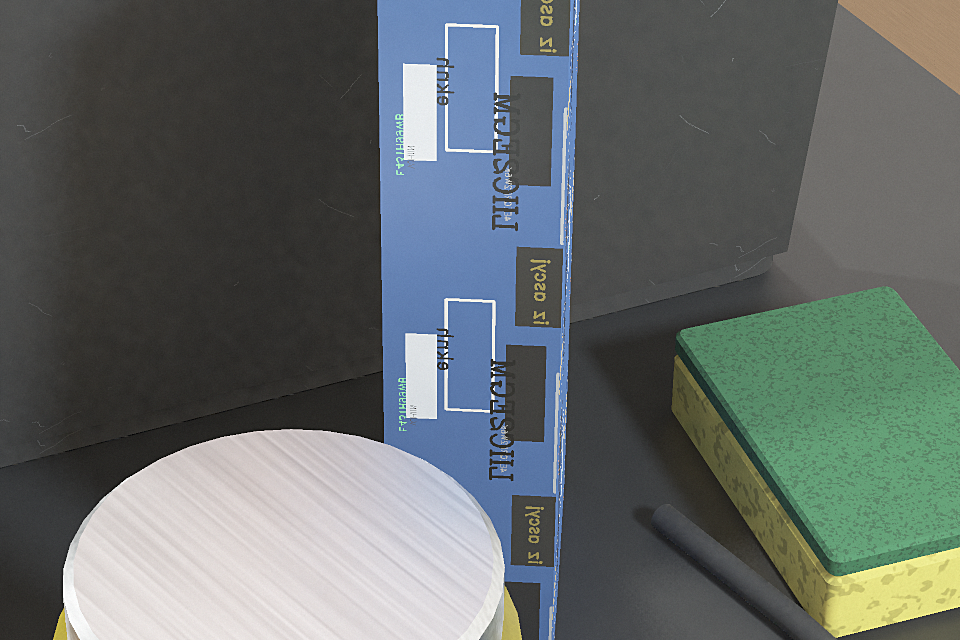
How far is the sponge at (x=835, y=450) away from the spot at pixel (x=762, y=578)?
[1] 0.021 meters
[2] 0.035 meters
2

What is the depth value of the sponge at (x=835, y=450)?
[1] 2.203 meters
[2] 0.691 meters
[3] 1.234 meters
2

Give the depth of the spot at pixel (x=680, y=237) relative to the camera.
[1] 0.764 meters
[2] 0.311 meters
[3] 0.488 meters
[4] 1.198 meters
1

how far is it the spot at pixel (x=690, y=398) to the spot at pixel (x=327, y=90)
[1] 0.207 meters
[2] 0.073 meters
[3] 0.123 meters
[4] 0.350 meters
3

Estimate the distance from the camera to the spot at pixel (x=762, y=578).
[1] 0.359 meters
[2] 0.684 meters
2

